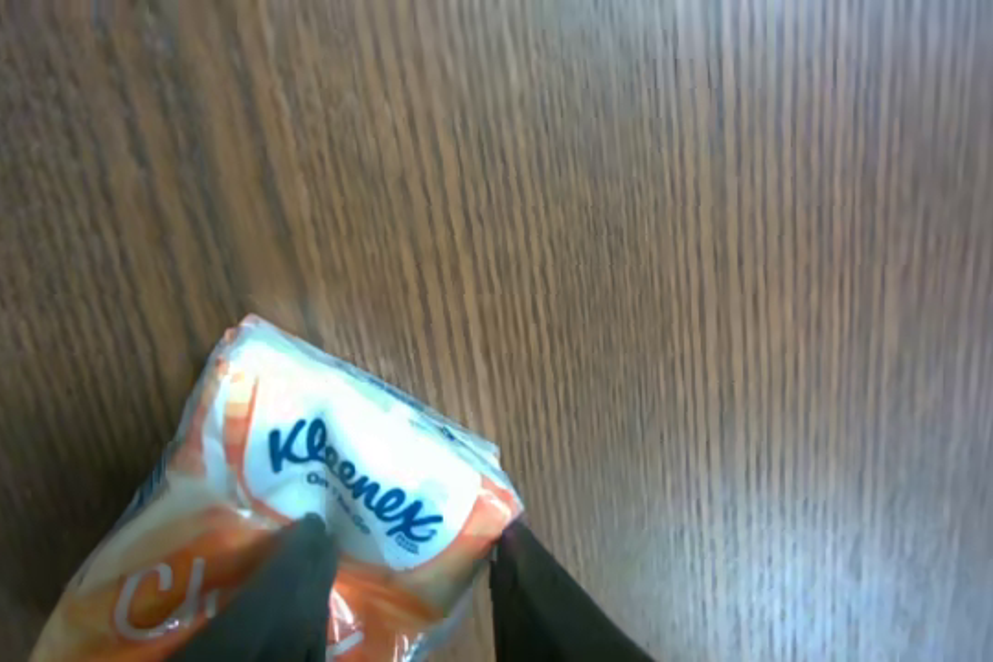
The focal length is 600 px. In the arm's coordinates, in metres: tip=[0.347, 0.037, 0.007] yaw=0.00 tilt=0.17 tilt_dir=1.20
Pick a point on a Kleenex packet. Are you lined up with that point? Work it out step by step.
Kleenex packet: at (350, 482)
Spot straight below the gripper: (407, 547)
Gap right in the image ≈ -0.009 m
Gap up in the image ≈ 0.015 m
Image right, in the arm's axes = (cos(yaw), sin(yaw)) = (cos(0.00), sin(0.00)) = (1.000, 0.000)
Image up, in the arm's axes = (-sin(yaw), cos(yaw)) = (0.000, 1.000)
Move = gap right × image right + gap up × image up = -0.009 × (1.000, 0.000) + 0.015 × (0.000, 1.000) = (-0.009, 0.015) m
Target = tip + move = (0.347, 0.037) + (-0.009, 0.015) = (0.338, 0.052) m
Length of the move = √((-0.009)² + 0.015²) = 0.017 m
Lined up (within 0.02 m)? 0.017 < 0.02, so yes
